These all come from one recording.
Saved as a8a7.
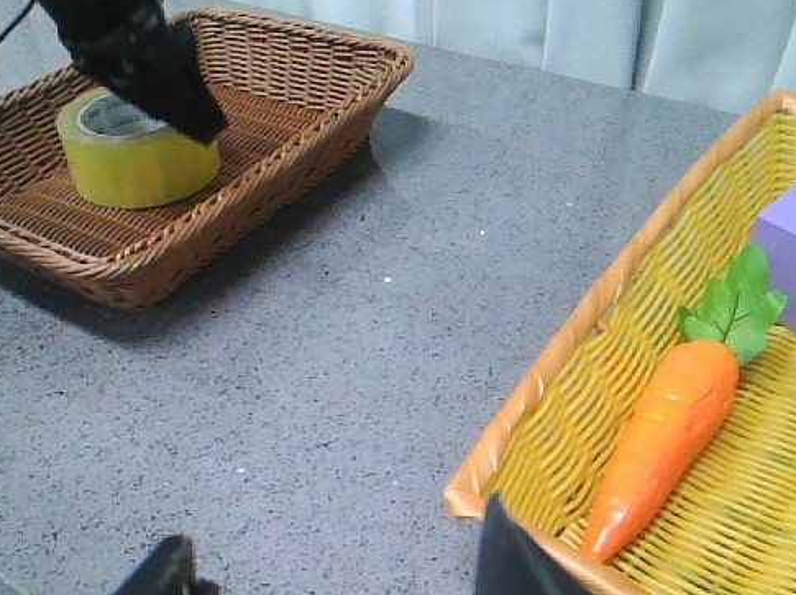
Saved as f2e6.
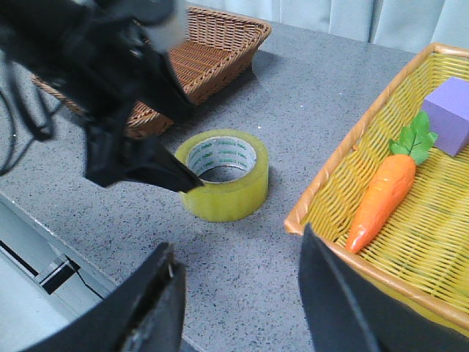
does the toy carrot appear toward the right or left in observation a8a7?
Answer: Right.
